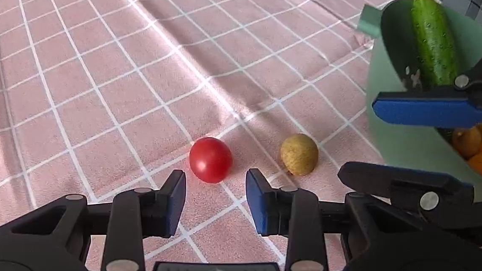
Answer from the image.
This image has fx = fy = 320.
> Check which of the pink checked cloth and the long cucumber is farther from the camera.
The pink checked cloth.
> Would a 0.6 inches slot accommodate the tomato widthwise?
No.
